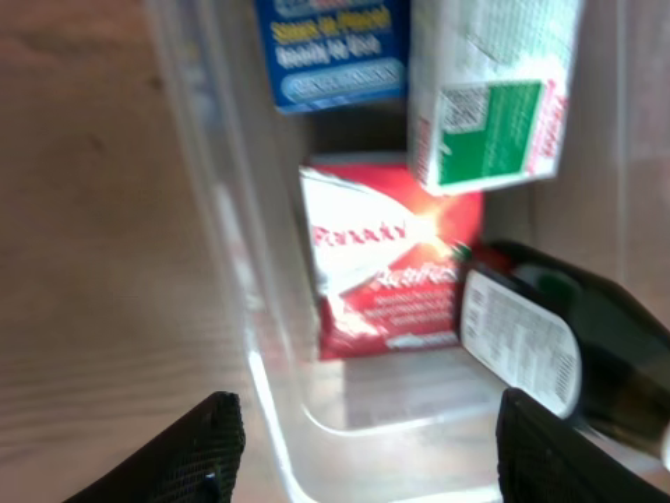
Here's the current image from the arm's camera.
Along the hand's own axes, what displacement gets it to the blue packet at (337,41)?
You'd move 0.7 centimetres to the left, 6.9 centimetres up and 11.5 centimetres forward.
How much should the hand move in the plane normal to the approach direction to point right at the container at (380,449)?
The sideways and vertical offset from the gripper's axis to the container at (380,449) is 1.3 centimetres to the right and 14.1 centimetres down.
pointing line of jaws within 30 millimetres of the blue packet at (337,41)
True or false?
false
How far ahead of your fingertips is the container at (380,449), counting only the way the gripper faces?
About 11.1 centimetres, forward only.
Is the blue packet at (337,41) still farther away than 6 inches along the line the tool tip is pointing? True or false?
false
